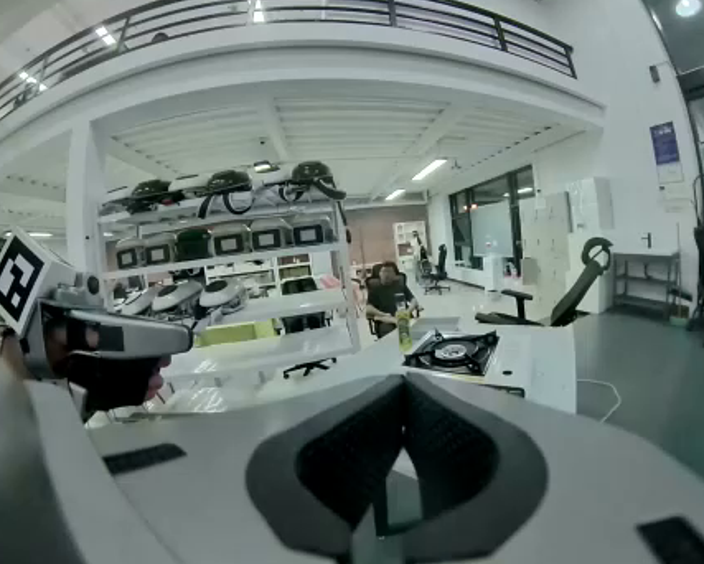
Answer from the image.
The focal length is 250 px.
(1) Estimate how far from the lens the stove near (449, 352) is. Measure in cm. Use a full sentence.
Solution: By my estimate, the stove near (449, 352) is 63 centimeters from the camera.
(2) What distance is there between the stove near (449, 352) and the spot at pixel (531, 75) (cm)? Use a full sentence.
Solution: Taking depth into account, the stove near (449, 352) and the spot at pixel (531, 75) are 271 centimeters apart.
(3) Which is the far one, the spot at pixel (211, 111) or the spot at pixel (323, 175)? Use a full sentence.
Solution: Of the spot at pixel (211, 111) and the spot at pixel (323, 175), the more distant from the viewpoint is the spot at pixel (211, 111).
